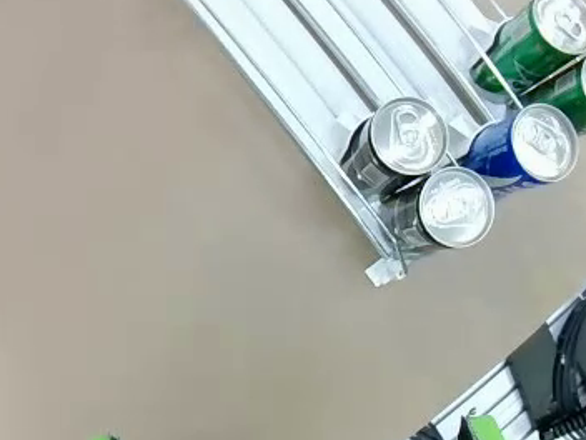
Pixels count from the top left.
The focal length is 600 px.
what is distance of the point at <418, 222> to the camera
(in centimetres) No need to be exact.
42 cm
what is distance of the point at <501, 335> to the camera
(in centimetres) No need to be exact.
52 cm
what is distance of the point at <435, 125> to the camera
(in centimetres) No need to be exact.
41 cm
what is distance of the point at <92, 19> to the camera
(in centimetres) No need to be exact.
52 cm
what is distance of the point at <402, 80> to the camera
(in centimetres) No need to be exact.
54 cm
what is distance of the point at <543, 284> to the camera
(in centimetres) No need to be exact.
53 cm
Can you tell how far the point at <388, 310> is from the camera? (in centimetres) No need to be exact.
51 cm
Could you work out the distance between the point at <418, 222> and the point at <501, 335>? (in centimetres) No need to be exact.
18 cm
